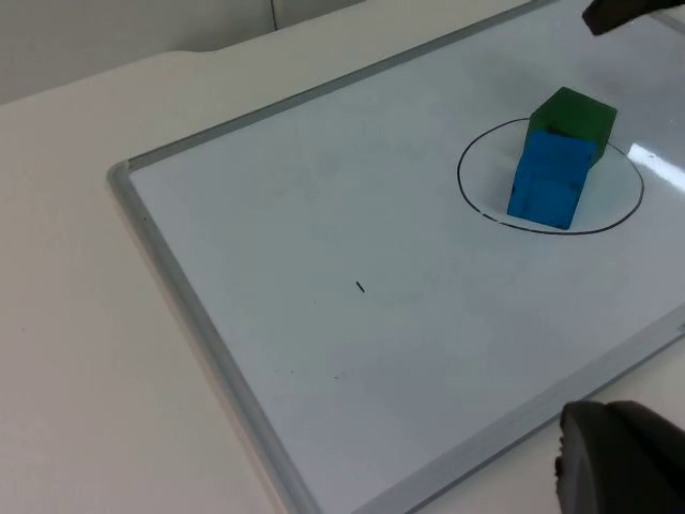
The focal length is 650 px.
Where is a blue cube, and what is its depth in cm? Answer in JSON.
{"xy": [554, 165], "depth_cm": 48.3}
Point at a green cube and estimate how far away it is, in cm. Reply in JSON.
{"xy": [572, 115], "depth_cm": 51.8}
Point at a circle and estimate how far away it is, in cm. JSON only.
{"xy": [612, 195], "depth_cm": 53.3}
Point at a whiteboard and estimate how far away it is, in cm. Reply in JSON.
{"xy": [396, 329], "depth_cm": 45.9}
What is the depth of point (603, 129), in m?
0.51
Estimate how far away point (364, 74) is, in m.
0.66
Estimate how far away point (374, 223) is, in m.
0.53
